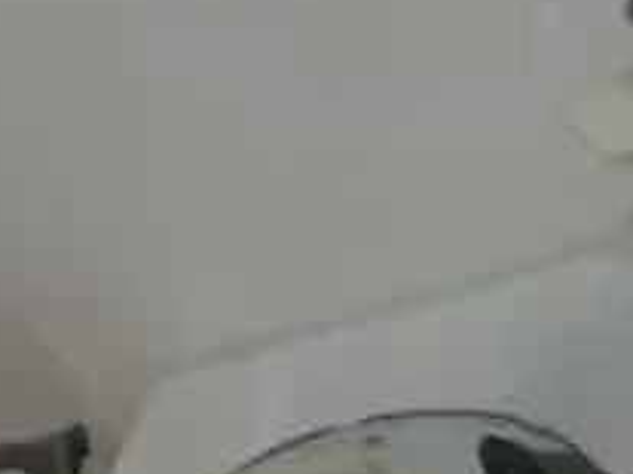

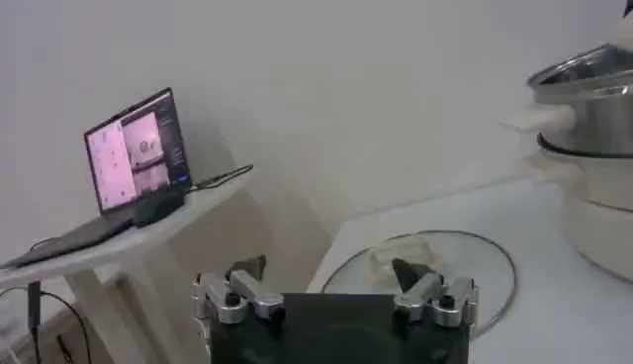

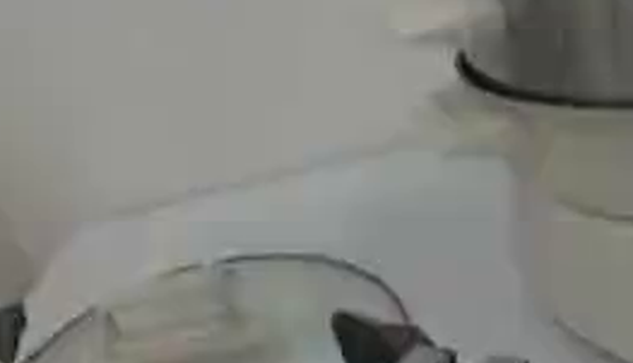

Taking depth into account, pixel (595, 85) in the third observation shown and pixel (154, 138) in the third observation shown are 52.2cm apart.
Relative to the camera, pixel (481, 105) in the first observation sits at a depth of 74.4cm.
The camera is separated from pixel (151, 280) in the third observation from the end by 82.4cm.
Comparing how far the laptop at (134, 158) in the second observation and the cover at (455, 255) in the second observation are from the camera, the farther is the laptop.
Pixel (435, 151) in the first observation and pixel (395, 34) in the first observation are 9.2cm apart.
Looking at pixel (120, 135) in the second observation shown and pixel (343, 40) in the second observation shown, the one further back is pixel (120, 135) in the second observation shown.
